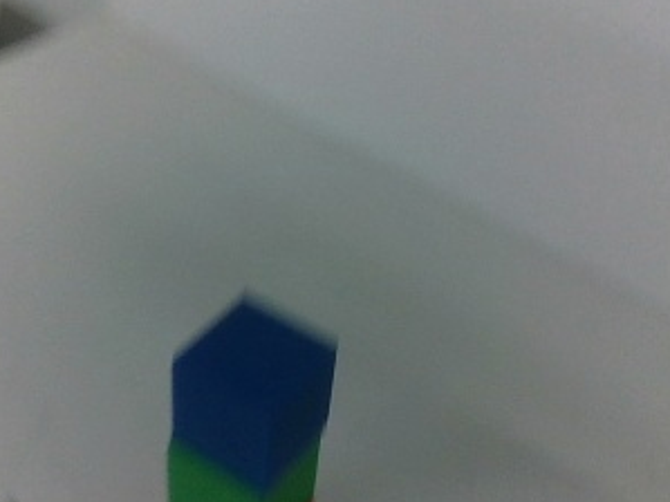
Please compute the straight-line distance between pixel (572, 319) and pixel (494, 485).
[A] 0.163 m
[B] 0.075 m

[A]

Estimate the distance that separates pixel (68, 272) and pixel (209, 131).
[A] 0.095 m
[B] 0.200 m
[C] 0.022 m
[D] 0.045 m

[B]

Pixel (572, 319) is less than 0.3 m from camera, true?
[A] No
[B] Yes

[A]

